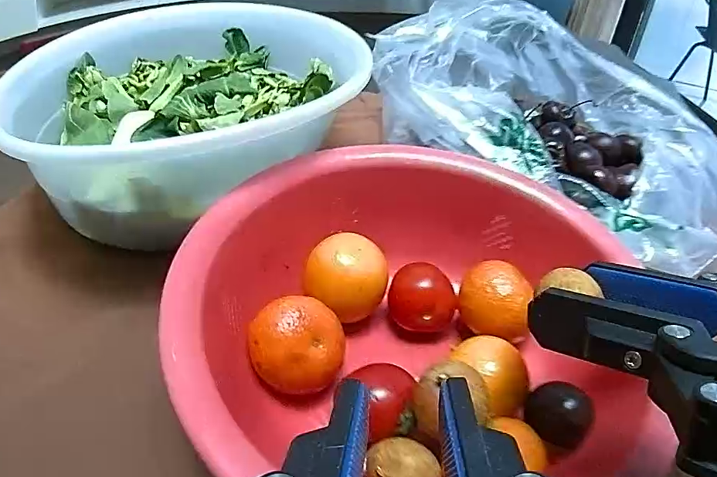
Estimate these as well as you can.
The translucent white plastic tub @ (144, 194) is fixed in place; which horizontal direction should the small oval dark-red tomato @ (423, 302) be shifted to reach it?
left
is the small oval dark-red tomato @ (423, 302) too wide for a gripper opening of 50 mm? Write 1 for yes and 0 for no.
0
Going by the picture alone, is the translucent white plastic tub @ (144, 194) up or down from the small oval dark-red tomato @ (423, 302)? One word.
up
